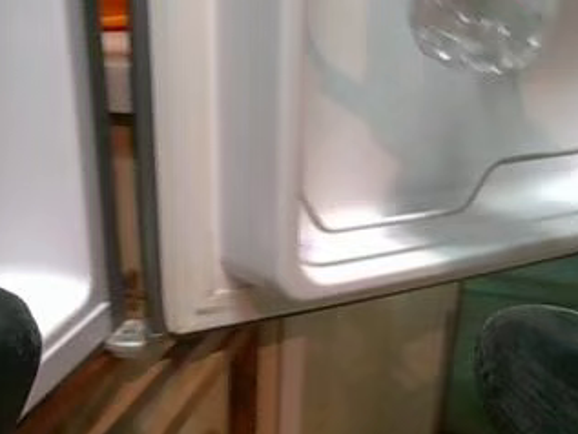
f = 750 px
Do you think the point at (113, 248) or the point at (573, 143) is closer to the camera? Use a full sentence. Answer: Weighing the point at (113, 248) against the point at (573, 143) for camera distance, the nearer is the point at (113, 248).
How much farther off is the point at (577, 146) than the point at (256, 92)? Use a full sentence. Answer: The distance from the camera to the point at (577, 146) exceeds that to the point at (256, 92) by 146 mm.
Work out how far the point at (115, 245) is from the camera's viewpoint. Use a full sentence. Answer: The picture puts the point at (115, 245) at a depth of 427 mm.
Please tell me the depth of the point at (531, 42) as seen from the camera. Use a full sentence. Answer: Measured from the camera, the point at (531, 42) is 478 mm away.
Report the depth value at the point at (77, 325). Use a full sentence. Answer: The point at (77, 325) sits 421 mm from the camera.
Next, the distance between the point at (256, 92) and the point at (115, 245). Use a full sentence. Answer: As the crow flies, the point at (256, 92) to the point at (115, 245) is 127 mm.
